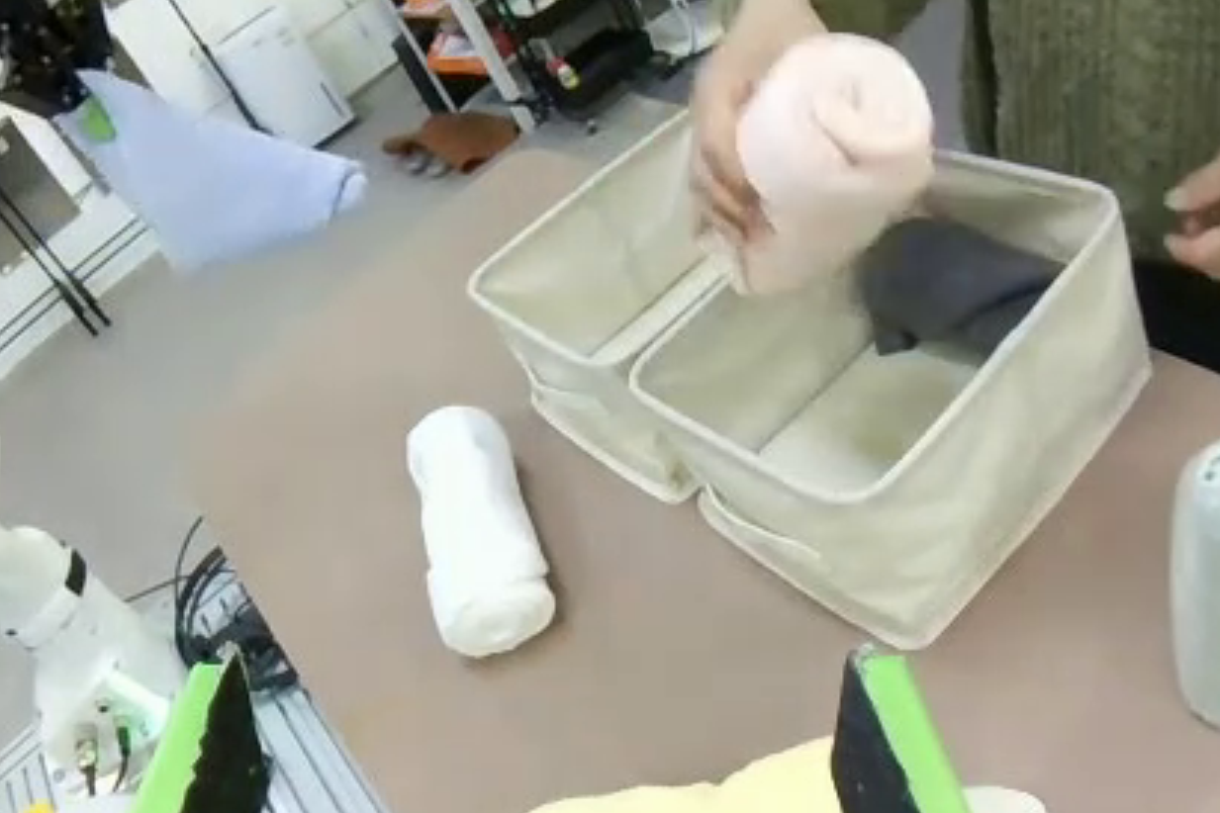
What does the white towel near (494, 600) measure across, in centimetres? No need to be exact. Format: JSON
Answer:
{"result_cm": 8}
